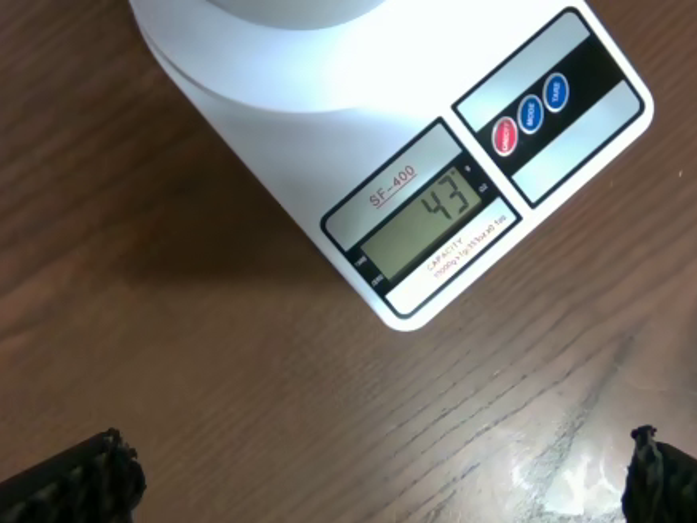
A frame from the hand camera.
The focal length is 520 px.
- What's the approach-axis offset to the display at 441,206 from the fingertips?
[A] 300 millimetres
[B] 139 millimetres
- B
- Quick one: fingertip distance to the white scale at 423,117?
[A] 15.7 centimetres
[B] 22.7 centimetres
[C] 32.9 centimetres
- A
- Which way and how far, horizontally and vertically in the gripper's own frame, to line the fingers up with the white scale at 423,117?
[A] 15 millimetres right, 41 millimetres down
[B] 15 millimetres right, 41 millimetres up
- B
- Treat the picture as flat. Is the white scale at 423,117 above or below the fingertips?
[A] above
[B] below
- A
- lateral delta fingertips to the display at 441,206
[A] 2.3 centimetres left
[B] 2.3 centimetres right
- B
